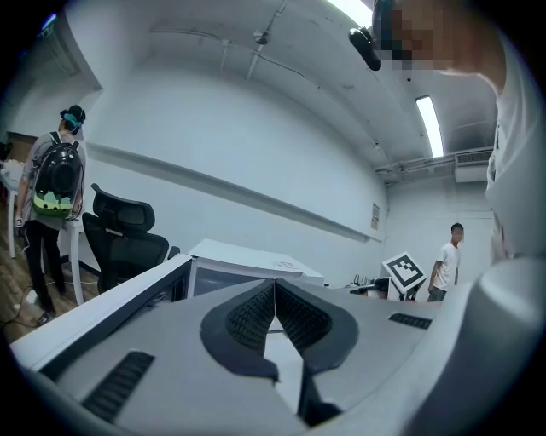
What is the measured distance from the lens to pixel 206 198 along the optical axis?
128.2 centimetres

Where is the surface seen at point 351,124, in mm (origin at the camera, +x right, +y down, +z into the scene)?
(1308, -1558, 1685)

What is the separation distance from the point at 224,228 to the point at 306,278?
1.169 meters

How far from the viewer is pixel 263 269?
1.175 feet

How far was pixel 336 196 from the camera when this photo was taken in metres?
1.854

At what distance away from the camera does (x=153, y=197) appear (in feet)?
3.431

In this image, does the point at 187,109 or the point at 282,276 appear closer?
the point at 282,276

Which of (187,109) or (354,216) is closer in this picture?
(187,109)

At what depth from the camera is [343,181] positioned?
76.06 inches

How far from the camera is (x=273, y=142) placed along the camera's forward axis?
143.4 centimetres

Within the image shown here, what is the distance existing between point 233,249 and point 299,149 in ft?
5.223

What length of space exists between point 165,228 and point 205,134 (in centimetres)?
106.5

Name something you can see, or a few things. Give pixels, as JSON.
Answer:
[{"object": "backpack", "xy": [55, 179]}, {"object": "black office chair", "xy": [124, 235]}]

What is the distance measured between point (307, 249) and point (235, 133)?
5.781 feet

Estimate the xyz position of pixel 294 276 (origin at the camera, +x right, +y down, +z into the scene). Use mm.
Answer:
(71, 191, 391)

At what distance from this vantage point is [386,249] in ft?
8.257

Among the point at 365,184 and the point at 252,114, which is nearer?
the point at 252,114

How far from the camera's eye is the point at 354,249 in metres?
2.240
